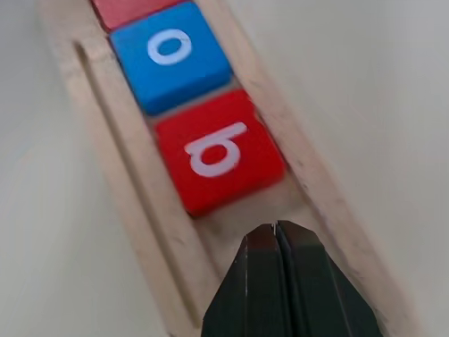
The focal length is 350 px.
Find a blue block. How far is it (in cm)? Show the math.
Location: (171, 57)
Endpoints: (127, 76), (214, 37)
Size in pixels = sqrt((214 - 127)^2 + (76 - 37)^2) = 95 px
Actual size ≈ 3.1 cm
Distance from the camera = focal length * actual size / size in pixels = 350 * 3.1 / 95 = 11.4 cm
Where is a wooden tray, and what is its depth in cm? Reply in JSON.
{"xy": [186, 254], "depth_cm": 9.6}
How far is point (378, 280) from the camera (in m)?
0.10
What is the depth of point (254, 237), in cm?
8.6
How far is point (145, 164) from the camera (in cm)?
10.2
